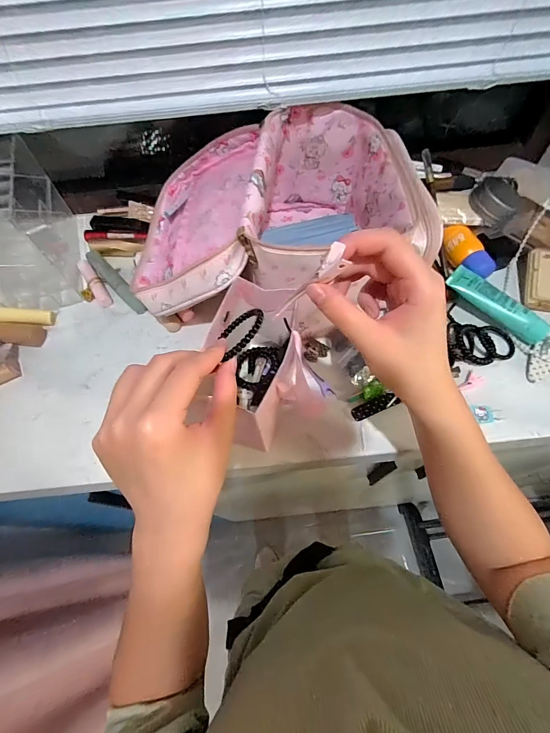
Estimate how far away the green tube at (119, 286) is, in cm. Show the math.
Opposite edges: (87, 253), (145, 312)
Actual size ≈ 11.2 cm
Size in the image = √((145 − 87)² + (312 − 253)²) = 83 px
Focal length ≈ 330 px
Distance = focal length × actual size ÷ size in the image = 330 × 11.2 ÷ 83 = 44.5 cm
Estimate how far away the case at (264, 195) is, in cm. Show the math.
Opposite edges: (131, 283), (438, 211)
Actual size ≈ 38.1 cm
Size in the image = √((438 − 131)² + (283 − 211)²) = 315 px
Distance = focal length × actual size ÷ size in the image = 330 × 38.1 ÷ 315 = 39.9 cm
